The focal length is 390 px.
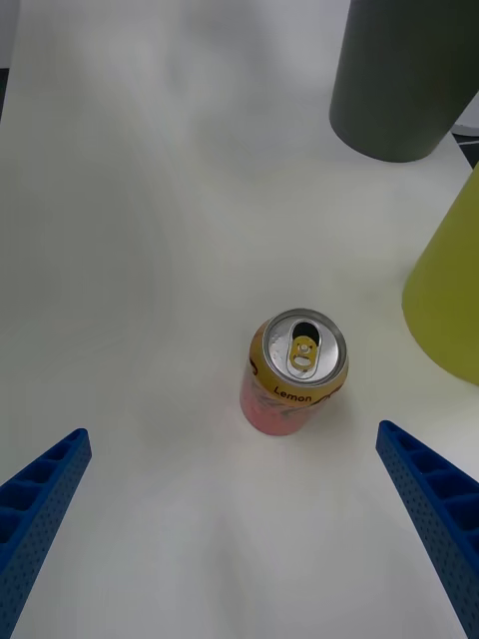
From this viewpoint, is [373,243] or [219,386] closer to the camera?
[219,386]

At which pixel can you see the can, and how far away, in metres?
(293, 372), 0.241 metres

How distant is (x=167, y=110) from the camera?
0.54m

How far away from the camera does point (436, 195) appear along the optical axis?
50.2cm

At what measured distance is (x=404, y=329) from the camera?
0.40 m

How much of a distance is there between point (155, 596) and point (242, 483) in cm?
10.1

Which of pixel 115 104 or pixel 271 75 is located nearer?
pixel 115 104

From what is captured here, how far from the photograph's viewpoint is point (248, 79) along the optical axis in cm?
59.6

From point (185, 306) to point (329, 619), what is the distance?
28.6 centimetres

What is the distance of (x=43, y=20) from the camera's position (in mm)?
628

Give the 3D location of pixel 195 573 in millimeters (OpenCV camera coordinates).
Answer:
(-30, 187, 289)

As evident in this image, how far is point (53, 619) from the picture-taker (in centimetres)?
26.7

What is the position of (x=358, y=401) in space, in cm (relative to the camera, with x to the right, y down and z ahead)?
(11.4, 7.4, 36.4)

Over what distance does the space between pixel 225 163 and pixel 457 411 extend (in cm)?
38.8

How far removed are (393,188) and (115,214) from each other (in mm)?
350

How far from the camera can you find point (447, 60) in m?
0.40

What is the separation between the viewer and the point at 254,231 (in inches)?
17.83

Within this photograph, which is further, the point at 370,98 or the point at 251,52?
the point at 251,52
